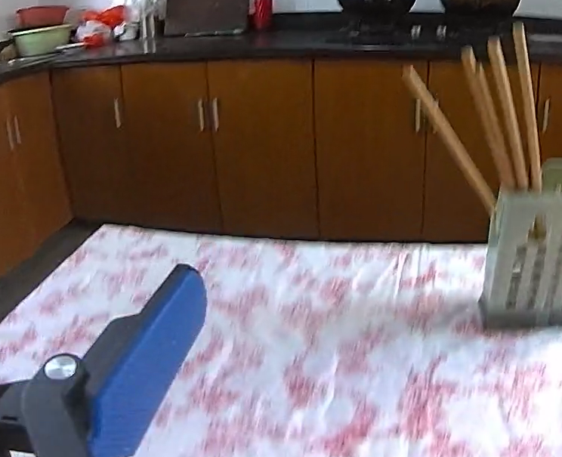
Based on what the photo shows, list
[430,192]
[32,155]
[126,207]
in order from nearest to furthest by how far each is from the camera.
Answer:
1. [430,192]
2. [32,155]
3. [126,207]

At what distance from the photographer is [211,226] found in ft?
5.878

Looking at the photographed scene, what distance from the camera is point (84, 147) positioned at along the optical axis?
1.789m

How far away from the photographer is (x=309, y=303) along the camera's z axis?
44.9cm

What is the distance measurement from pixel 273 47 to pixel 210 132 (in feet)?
1.220

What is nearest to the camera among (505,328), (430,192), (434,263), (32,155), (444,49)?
(505,328)

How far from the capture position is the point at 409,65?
4.419 feet

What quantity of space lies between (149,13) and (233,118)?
83.8cm

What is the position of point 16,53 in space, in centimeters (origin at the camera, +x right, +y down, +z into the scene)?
(-139.4, -76.8, 195.5)

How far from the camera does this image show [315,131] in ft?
4.986

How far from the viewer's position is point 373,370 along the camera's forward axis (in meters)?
0.359

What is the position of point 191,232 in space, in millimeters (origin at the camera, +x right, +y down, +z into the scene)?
(-359, 23, 1838)

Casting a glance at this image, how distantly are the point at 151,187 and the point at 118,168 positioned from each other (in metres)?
0.161

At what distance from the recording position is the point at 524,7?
1612 mm

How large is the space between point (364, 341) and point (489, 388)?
114 mm

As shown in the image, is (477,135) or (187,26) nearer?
(477,135)

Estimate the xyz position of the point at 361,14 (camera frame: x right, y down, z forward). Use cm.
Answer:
(26.6, -75.5, 150.4)

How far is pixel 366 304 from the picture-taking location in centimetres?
43.7

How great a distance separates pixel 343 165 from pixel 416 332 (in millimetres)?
1201

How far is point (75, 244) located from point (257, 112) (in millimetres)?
980

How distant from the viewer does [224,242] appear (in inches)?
22.33

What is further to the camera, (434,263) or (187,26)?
(187,26)

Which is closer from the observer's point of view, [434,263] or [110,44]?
[434,263]
